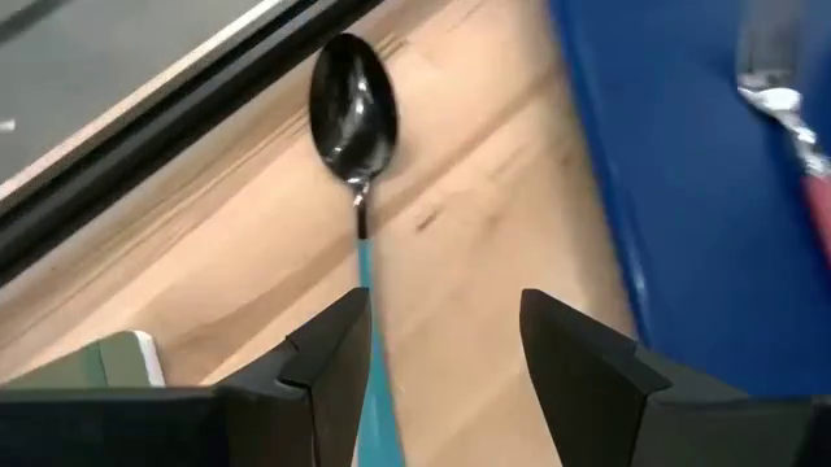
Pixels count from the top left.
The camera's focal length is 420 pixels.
quick one: wrist camera frame, up or down for the fingers to point at the teal-handled spoon at (353, 123) up
How far must you still advance to be level with the teal-handled spoon at (353, 123) in mm? Number only. 102
Should the end effector go left or right so it's aligned with the teal-handled spoon at (353, 123)? left
